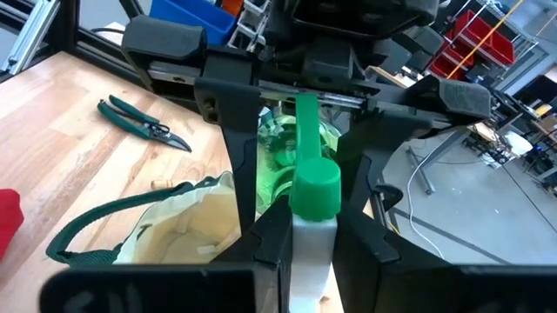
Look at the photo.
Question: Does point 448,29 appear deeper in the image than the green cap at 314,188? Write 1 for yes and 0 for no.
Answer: 1

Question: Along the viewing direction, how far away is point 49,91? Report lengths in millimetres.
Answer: That's 449 mm.

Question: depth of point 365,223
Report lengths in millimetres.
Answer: I'd estimate 78 mm.

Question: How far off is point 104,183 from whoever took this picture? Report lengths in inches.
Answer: Estimated at 15.5 in.

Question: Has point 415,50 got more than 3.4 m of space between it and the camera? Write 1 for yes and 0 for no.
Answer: 0

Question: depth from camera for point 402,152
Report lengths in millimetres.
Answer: Its depth is about 3299 mm.

